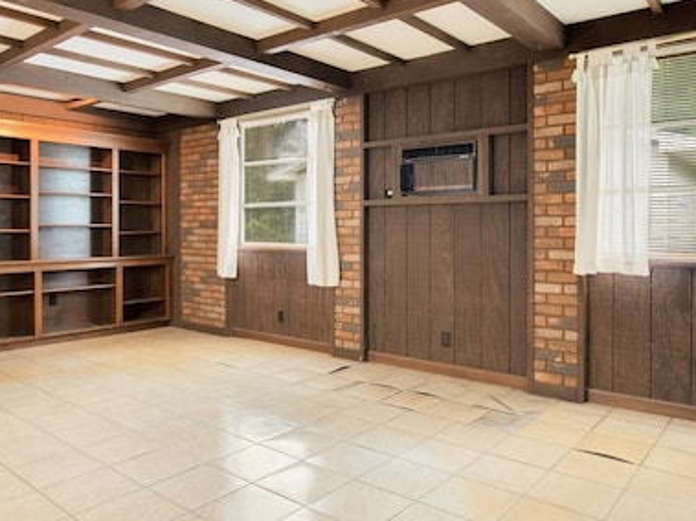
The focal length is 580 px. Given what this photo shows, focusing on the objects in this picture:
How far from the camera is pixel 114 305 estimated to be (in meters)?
6.76

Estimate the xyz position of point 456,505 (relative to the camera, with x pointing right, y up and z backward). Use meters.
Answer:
(0.48, -1.09, -2.65)

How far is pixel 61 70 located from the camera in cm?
502

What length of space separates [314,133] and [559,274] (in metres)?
2.63

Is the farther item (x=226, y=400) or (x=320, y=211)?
(x=320, y=211)

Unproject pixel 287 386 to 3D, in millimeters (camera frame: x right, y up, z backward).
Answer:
(-482, -985, -4593)

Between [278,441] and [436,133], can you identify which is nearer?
[278,441]

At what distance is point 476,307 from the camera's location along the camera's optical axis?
15.5 ft

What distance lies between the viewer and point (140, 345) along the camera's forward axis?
613 cm

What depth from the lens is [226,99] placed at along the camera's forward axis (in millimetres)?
6232

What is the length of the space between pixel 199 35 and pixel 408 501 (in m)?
3.15

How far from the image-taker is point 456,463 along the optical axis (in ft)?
10.2

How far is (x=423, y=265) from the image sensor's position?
197 inches

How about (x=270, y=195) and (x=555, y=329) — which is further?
(x=270, y=195)

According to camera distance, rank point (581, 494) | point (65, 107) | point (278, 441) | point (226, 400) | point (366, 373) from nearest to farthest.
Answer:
1. point (581, 494)
2. point (278, 441)
3. point (226, 400)
4. point (366, 373)
5. point (65, 107)

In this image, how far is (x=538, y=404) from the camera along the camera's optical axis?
4.14m

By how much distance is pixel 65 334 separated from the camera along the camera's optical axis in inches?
244

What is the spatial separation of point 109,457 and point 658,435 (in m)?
3.16

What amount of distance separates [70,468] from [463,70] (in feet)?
12.5

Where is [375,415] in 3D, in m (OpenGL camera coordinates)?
(0.18, -1.02, -3.89)

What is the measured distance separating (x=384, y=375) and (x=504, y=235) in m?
1.52

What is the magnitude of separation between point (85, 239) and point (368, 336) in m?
3.67

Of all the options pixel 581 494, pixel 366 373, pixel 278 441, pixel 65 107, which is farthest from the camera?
pixel 65 107
